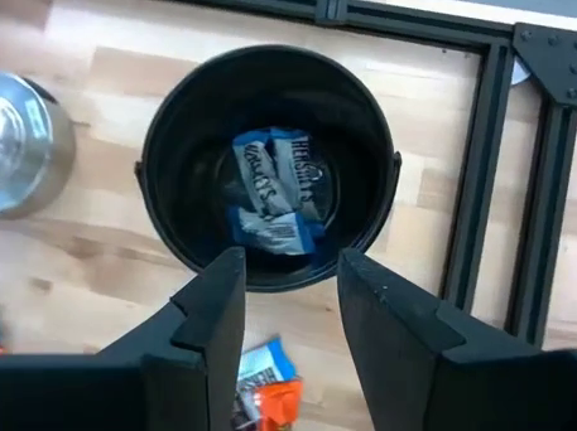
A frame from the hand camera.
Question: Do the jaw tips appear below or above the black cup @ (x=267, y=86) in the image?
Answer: below

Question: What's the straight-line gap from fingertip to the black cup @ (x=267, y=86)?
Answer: 21.1 cm

